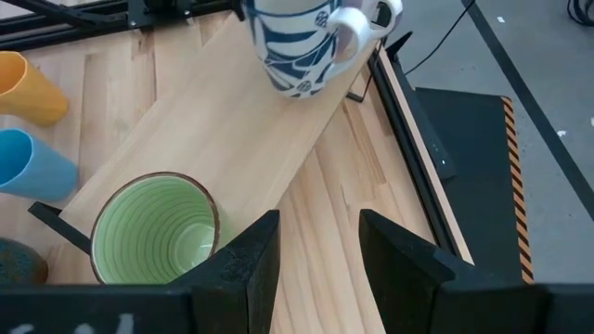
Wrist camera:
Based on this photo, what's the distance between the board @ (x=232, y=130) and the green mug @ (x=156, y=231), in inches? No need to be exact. 6 in
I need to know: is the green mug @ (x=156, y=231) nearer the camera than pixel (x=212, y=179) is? Yes
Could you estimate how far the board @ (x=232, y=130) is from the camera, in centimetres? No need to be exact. 35 cm
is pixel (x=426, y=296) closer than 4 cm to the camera No
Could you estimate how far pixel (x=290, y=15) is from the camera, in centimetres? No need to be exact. 22 cm
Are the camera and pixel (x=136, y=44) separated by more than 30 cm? Yes
